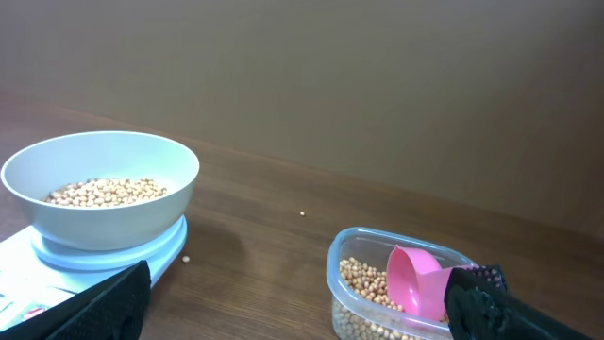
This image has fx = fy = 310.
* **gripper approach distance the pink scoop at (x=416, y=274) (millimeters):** 134
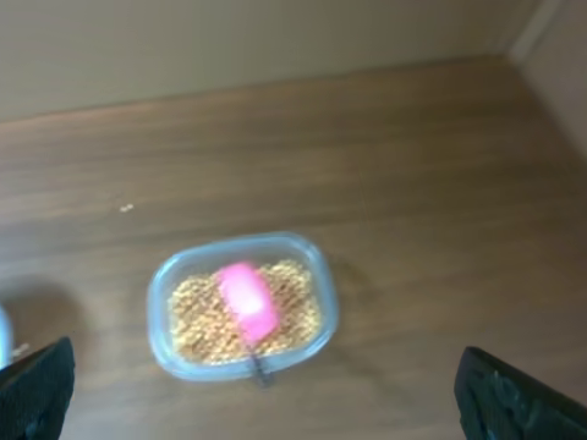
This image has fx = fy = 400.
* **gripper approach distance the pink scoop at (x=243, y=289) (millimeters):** 210
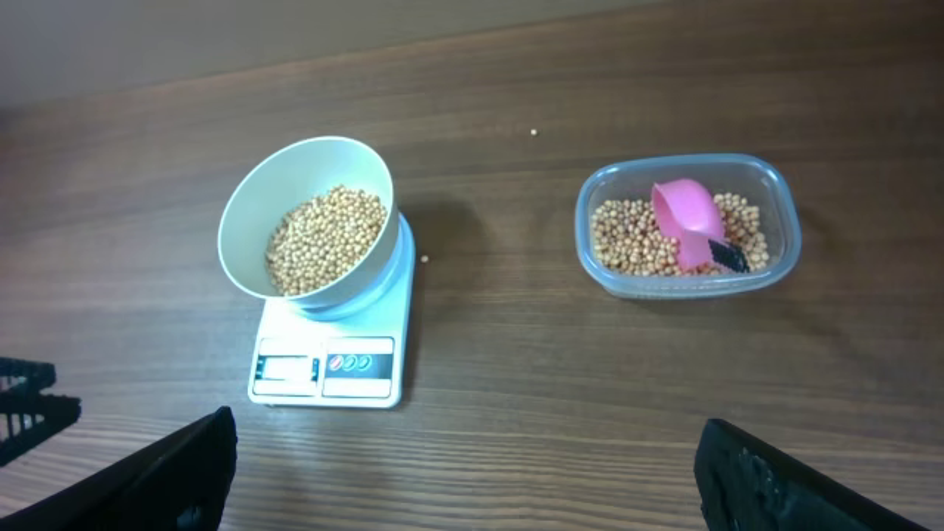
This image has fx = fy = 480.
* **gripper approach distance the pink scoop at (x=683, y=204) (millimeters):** 273
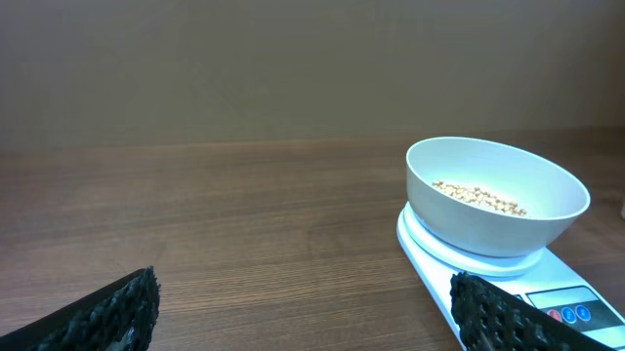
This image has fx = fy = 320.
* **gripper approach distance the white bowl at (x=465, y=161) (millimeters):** 294
